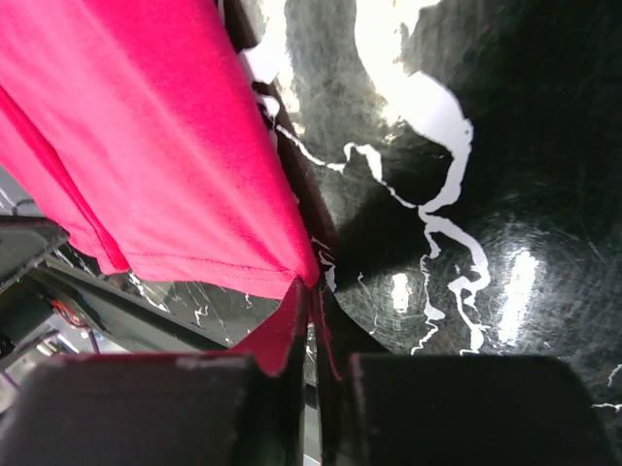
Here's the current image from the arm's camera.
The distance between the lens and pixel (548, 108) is 7cm.
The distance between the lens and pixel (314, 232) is 13cm.
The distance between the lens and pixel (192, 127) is 11cm.
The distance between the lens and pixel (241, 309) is 21cm.
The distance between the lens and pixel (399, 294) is 13cm.
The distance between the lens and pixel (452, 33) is 7cm.
